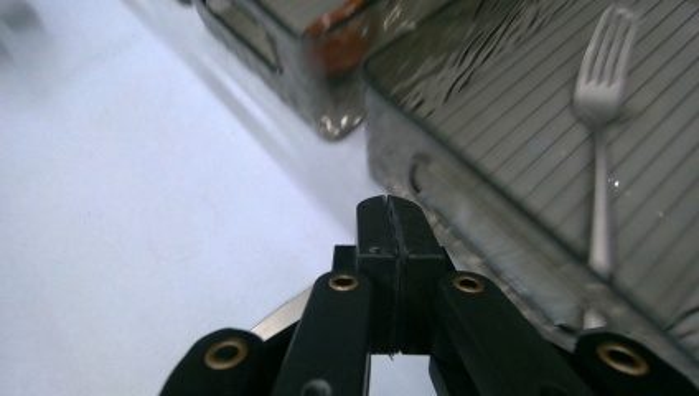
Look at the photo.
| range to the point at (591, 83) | 20.9 cm |
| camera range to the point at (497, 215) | 11.4 cm |
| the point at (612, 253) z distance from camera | 16.9 cm |
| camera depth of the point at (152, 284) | 18.4 cm |
